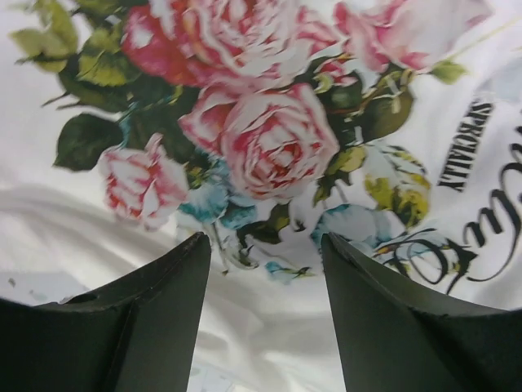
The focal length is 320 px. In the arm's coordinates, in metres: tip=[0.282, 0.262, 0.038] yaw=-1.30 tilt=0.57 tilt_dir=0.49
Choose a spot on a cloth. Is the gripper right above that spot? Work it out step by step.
Cloth: at (269, 126)
Spot straight below the gripper: (272, 218)
Offset right in the image ~ -0.001 m
Offset up in the image ~ 0.049 m
Image right, in the arm's axes = (cos(yaw), sin(yaw)) = (cos(-1.30), sin(-1.30)) = (0.267, -0.964)
Image up, in the arm's axes = (-sin(yaw), cos(yaw)) = (0.964, 0.267)
Move = offset right * image right + offset up * image up = -0.001 * (0.267, -0.964) + 0.049 * (0.964, 0.267) = (0.047, 0.014) m
Goal = tip + move = (0.282, 0.262) + (0.047, 0.014) = (0.329, 0.276) m
Length of the move = sqrt(0.047**2 + 0.014**2) = 0.049 m
Lined up (within 0.02 m)? 0.049 >= 0.02, so no
